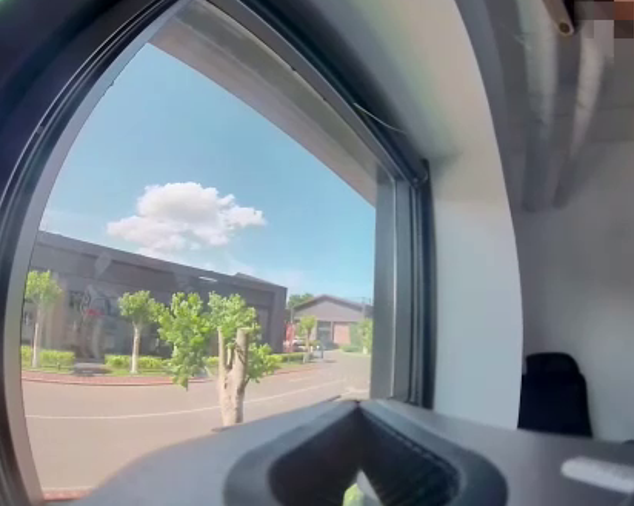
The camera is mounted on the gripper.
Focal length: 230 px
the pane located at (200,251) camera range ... 381 millimeters
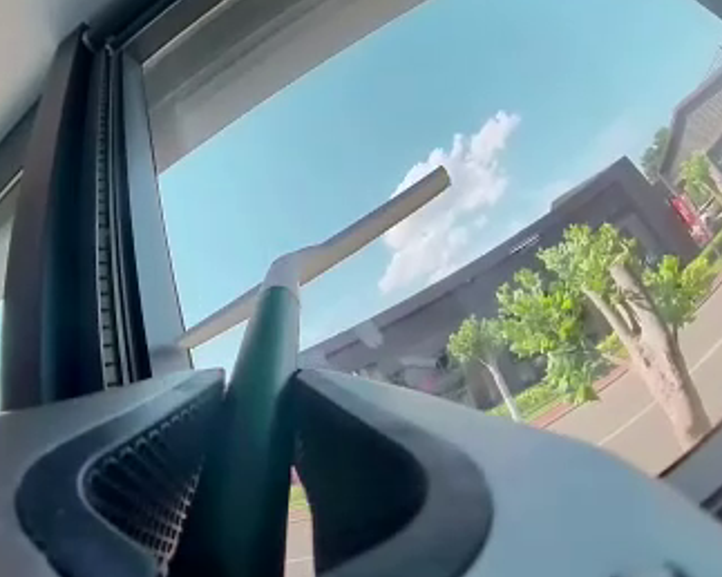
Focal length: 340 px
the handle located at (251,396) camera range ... 102 millimeters
